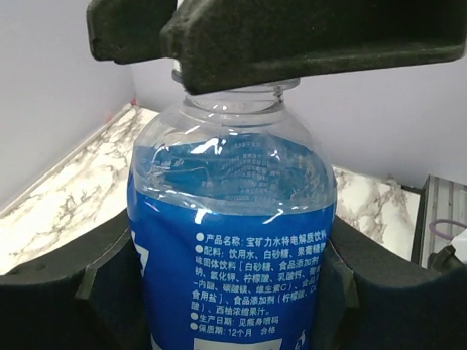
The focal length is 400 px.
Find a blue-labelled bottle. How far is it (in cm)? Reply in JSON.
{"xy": [232, 187], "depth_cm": 8.9}
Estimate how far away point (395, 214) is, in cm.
77.4
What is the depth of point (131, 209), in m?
0.10
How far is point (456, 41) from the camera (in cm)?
10.4
